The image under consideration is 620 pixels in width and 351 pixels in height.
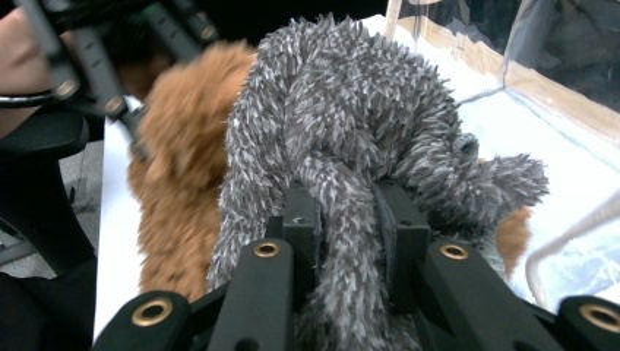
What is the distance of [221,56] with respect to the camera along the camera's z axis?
0.171 meters

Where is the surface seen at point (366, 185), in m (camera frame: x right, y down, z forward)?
(0.016, 0.003, 0.092)

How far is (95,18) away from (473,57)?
474 mm

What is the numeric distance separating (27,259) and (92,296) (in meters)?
1.090

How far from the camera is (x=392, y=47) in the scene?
121 mm

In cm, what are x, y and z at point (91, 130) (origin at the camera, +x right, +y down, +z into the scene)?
(-80.7, -16.5, 116.7)

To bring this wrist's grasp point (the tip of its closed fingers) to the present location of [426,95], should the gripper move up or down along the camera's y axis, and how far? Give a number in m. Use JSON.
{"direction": "up", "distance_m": 0.033}

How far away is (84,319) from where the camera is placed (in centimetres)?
33.9

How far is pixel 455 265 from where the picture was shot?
65 mm

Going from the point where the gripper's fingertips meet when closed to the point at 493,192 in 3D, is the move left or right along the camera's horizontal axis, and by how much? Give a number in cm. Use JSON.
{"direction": "right", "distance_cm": 4.4}

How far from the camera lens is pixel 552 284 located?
233mm

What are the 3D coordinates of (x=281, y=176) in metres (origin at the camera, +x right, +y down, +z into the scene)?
(-0.009, 0.000, 0.101)

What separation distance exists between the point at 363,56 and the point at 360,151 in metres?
0.040

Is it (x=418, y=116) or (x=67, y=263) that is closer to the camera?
(x=418, y=116)

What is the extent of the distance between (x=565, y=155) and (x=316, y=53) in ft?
1.072

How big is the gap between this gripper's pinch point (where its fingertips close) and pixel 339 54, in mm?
49

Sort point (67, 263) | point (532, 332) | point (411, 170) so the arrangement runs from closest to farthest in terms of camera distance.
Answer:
point (532, 332)
point (411, 170)
point (67, 263)

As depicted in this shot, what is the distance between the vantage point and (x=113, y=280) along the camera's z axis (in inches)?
11.14

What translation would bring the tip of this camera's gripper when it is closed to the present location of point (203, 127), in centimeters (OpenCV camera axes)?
(-6.2, -3.1, 4.8)

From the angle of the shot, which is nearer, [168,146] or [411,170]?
[411,170]

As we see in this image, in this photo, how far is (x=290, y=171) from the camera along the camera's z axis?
0.333 ft

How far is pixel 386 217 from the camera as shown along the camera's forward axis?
80mm

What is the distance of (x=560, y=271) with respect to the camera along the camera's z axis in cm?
23.9

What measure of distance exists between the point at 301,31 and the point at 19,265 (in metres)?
1.469

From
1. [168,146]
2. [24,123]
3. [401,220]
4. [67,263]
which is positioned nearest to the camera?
[401,220]

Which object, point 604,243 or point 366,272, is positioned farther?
point 604,243

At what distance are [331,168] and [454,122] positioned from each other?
49 millimetres
